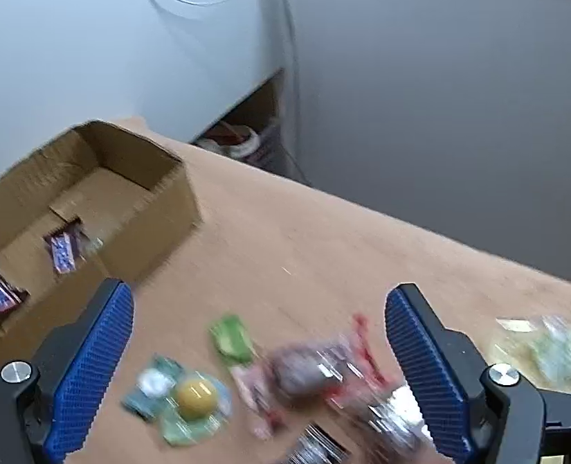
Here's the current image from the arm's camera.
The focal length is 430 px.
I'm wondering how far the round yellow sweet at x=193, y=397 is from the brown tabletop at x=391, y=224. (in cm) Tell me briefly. ~20.5 centimeters
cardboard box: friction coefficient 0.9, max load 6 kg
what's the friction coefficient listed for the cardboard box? 0.9
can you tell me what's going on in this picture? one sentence a gripper with two blue ridged fingers is over a table scattered with shiny wrapped sweets, with an open cardboard box on the left.
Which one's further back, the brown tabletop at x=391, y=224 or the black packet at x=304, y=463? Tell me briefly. The brown tabletop.
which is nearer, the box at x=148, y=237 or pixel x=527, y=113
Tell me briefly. Going with the box at x=148, y=237.
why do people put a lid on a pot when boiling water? the lid keeps the heat in so the water boils faster.
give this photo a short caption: wrapped sweets beside a cardboard box
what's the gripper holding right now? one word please nothing
